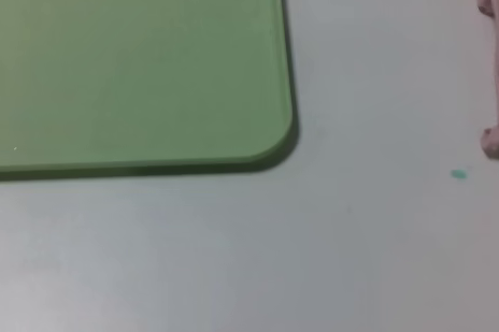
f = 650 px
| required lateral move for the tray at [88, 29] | left |
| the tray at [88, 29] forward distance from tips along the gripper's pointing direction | 335 mm |
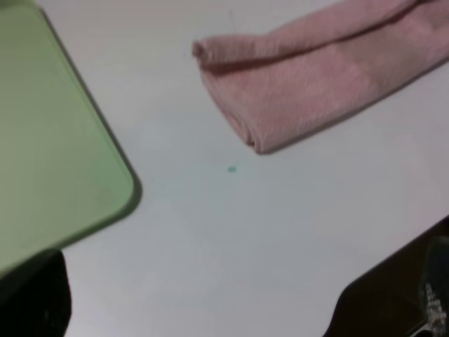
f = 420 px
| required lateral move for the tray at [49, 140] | left |
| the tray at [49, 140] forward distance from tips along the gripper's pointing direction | 334 mm |
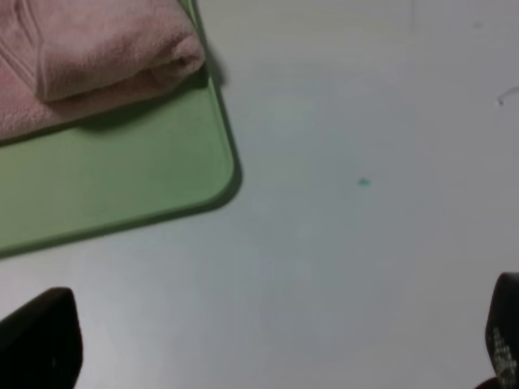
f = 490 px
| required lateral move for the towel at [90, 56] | left |
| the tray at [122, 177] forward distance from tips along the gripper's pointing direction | 257 mm |
